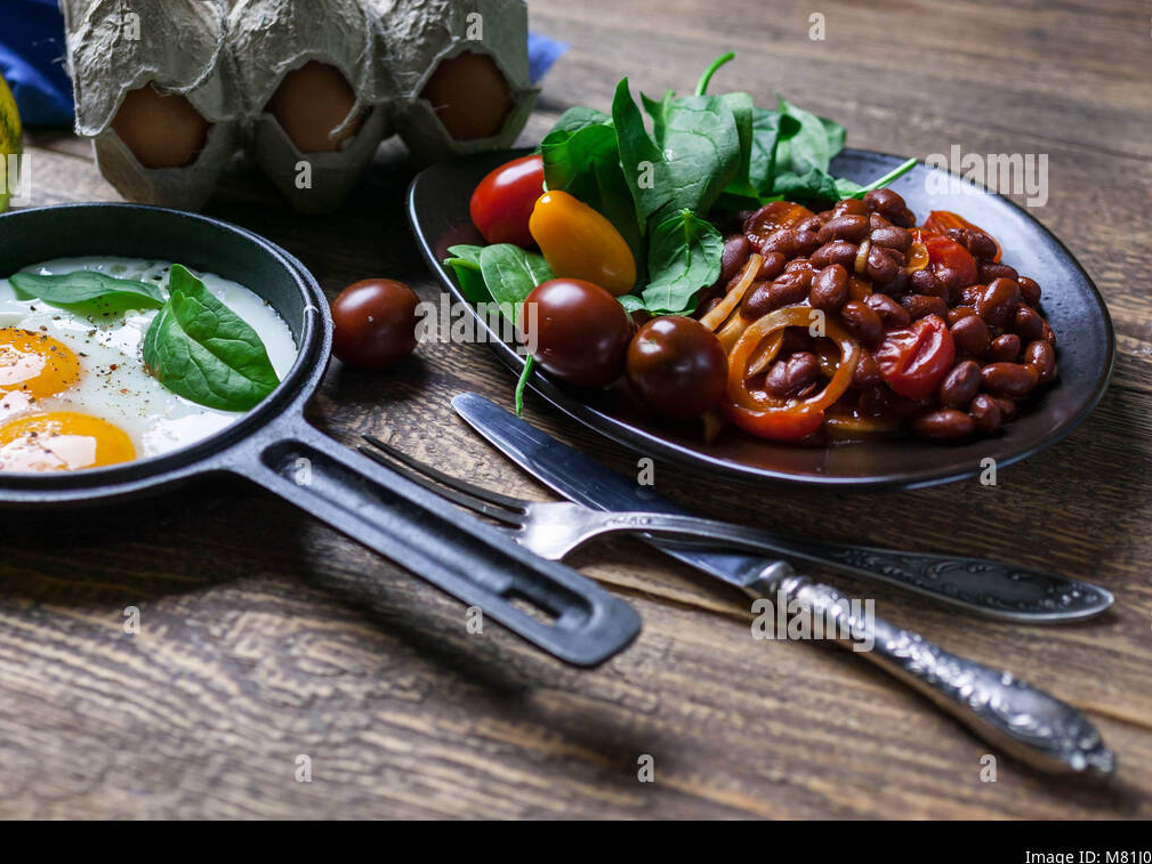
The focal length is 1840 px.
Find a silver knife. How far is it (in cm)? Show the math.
Location: (852, 626)
Opposite edges: (451, 403), (1110, 768)
Size in pixels = √((1110 - 451)² + (768 - 403)²) = 753 px
True size ≈ 19.5 cm
Depth = focal length × true size / size in pixels = 1840 × 19.5 / 753 = 47.6 cm
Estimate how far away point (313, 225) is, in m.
0.665
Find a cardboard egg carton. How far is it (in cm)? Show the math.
Location: (282, 32)
Opposite edges: (69, 59), (526, 15)
Size in pixels = √((526 - 69)² + (59 - 15)²) = 459 px
True size ≈ 15.7 cm
Depth = focal length × true size / size in pixels = 1840 × 15.7 / 459 = 62.9 cm
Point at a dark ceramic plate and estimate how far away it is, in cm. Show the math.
Location: (837, 458)
Opposite edges: (440, 280), (1110, 369)
Size in pixels = √((1110 - 440)² + (369 - 280)²) = 676 px
True size ≈ 20.1 cm
Depth = focal length × true size / size in pixels = 1840 × 20.1 / 676 = 54.7 cm
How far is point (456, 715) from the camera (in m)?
0.471
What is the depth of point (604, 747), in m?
0.465
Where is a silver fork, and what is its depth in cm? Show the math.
Location: (856, 560)
Opposite edges: (363, 447), (1105, 607)
Size in pixels = √((1105 - 363)² + (607 - 447)²) = 759 px
True size ≈ 20.9 cm
Depth = focal length × true size / size in pixels = 1840 × 20.9 / 759 = 50.7 cm
